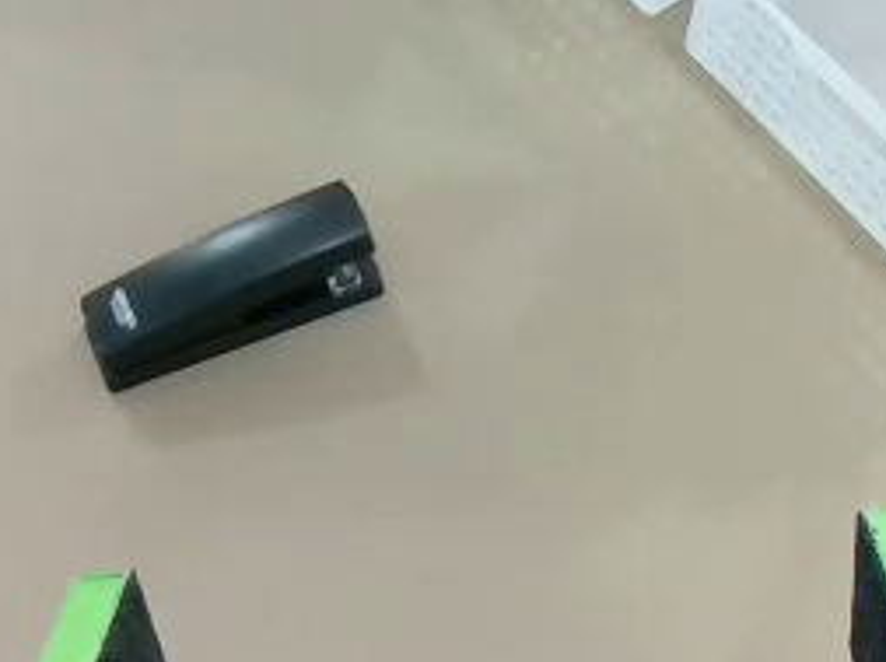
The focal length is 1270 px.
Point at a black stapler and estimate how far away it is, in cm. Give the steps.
Pixel: (288, 264)
Endpoints: (88, 337), (368, 234)
Size in the image = sqrt((368 - 88)^2 + (337 - 234)^2) = 298 px
Actual size ≈ 11.4 cm
Depth = focal length * actual size / size in the image = 1270 * 11.4 / 298 = 48.6 cm
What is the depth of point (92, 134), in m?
0.553
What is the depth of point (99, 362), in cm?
47.4
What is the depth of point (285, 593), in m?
0.460
